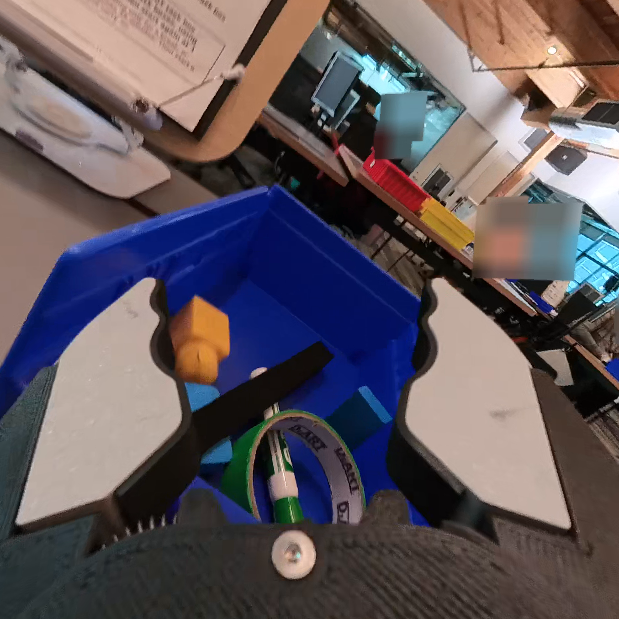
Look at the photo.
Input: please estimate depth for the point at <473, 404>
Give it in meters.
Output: About 0.079 meters from the camera.
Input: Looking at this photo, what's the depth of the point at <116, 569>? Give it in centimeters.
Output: Approximately 4.8 centimeters.
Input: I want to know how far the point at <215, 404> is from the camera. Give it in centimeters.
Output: That's 21.1 centimeters.
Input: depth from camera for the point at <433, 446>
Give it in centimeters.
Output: About 7.1 centimeters from the camera.
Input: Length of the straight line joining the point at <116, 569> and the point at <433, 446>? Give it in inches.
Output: Somewhere around 2.1 inches.
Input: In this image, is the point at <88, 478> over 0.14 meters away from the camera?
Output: no
